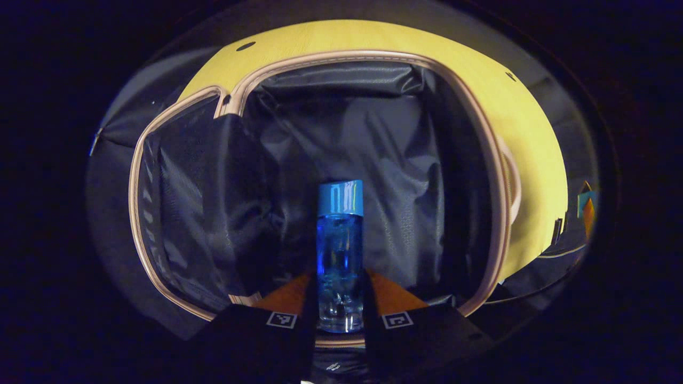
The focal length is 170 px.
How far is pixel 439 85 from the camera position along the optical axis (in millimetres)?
121

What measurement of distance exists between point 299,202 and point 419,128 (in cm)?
15.3

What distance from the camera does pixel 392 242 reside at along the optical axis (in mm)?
156

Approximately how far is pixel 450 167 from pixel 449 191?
27 millimetres

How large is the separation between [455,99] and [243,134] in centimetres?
19.8

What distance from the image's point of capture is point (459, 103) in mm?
106

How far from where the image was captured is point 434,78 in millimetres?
121

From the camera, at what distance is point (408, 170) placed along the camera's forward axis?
0.16 meters

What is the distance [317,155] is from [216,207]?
0.354 ft

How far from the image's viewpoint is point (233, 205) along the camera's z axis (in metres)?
0.11

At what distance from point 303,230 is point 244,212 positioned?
2.27 inches

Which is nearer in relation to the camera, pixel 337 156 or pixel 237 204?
pixel 237 204

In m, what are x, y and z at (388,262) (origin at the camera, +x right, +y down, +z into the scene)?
(0.047, 0.076, 0.153)

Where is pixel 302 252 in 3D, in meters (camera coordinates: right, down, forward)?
(-0.036, 0.060, 0.148)

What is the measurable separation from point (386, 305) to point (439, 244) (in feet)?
0.34

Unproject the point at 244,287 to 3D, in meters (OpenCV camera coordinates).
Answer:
(-0.074, 0.080, 0.097)

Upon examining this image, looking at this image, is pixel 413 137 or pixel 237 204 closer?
pixel 237 204

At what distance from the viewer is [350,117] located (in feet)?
0.54

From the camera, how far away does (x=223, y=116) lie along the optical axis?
10.4cm

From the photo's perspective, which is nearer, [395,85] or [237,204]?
[237,204]

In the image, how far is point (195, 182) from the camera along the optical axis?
0.13 meters
